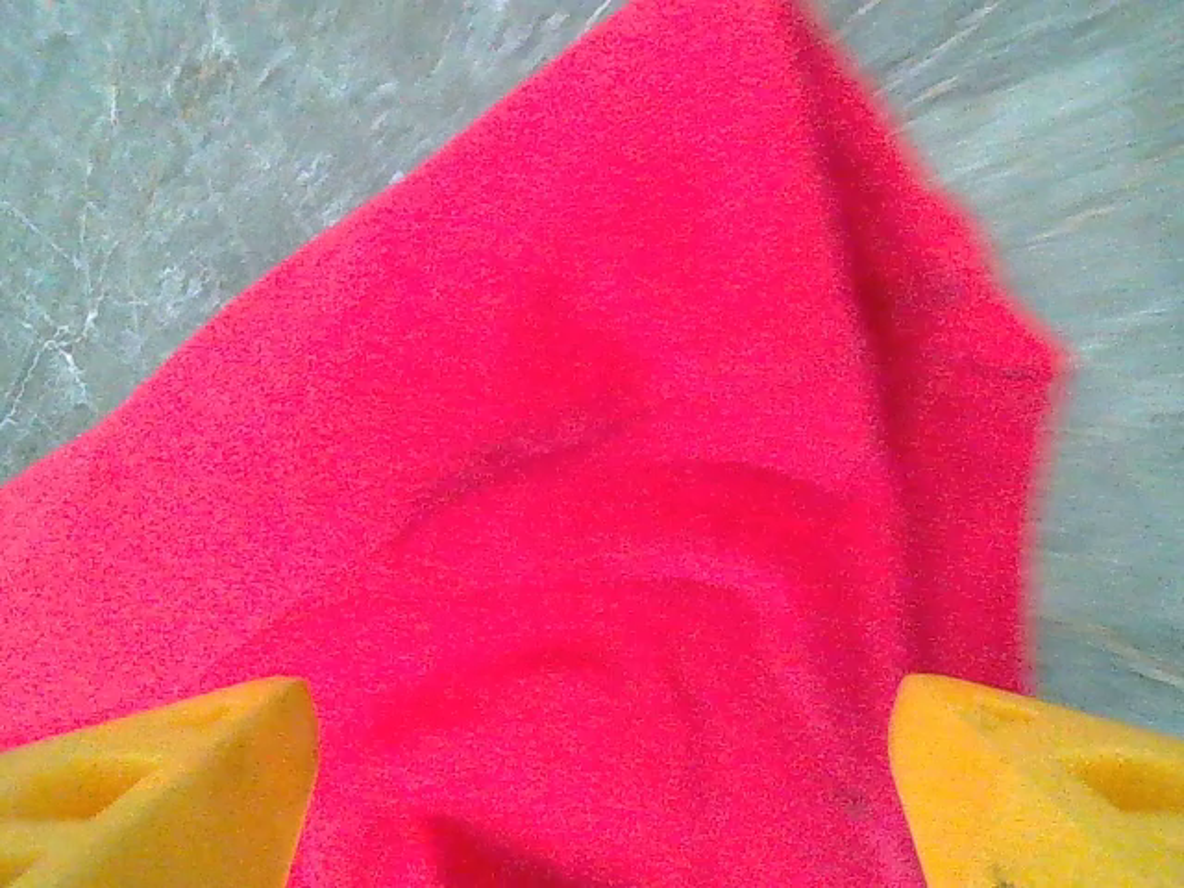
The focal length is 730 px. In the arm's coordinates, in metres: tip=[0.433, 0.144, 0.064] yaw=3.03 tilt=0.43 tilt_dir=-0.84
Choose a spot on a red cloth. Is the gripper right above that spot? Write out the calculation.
Red cloth: pixel (605, 461)
Going straight down, the gripper lands at: (679, 588)
Error right in the picture ≈ -0.016 m
Error up in the picture ≈ 0.022 m
Picture right, in the arm's axes = (cos(yaw), sin(yaw)) = (cos(3.03), sin(3.03)) = (-0.994, 0.111)
Picture up, in the arm's axes = (-sin(yaw), cos(yaw)) = (-0.111, -0.994)
Move = error right * picture right + error up * picture up = -0.016 * (-0.994, 0.111) + 0.022 * (-0.111, -0.994) = (0.013, -0.024) m
Goal = tip + move = (0.433, 0.144) + (0.013, -0.024) = (0.446, 0.120) m
Distance to move = sqrt(0.013^2 + (-0.024)^2) = 0.027 m
Lined up (within 0.02 m)? 0.027 >= 0.02, so no
